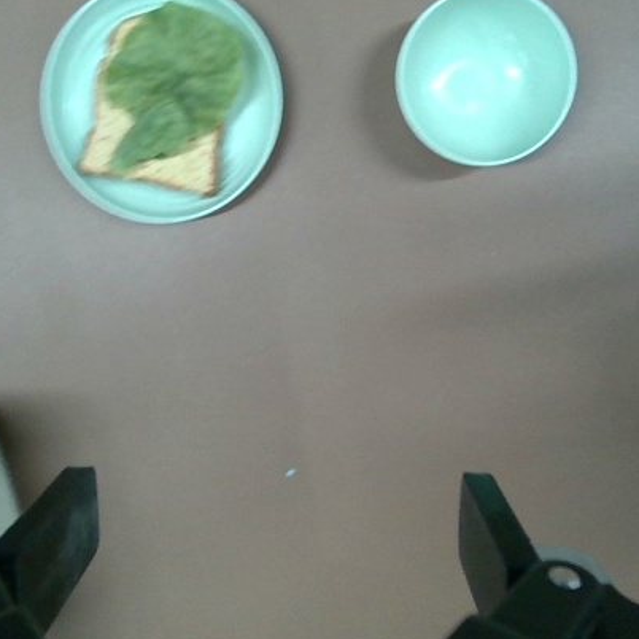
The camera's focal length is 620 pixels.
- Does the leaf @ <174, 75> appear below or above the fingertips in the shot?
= above
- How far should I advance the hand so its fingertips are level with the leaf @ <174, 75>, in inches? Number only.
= 14
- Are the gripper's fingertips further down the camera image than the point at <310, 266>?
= yes
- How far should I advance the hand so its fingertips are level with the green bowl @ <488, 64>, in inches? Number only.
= 14
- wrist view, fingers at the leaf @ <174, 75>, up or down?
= up
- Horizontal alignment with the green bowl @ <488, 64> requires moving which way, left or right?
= right
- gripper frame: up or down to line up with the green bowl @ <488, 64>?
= up
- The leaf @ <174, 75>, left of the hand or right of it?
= left
